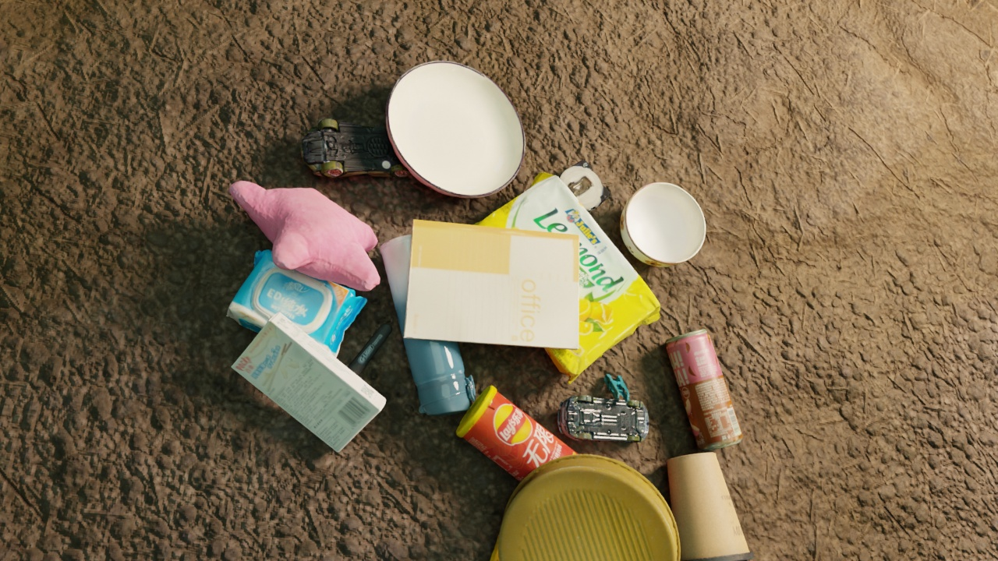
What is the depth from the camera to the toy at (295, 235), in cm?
82.9
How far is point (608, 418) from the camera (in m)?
0.872
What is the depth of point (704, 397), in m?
0.885
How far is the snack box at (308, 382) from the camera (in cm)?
80.0
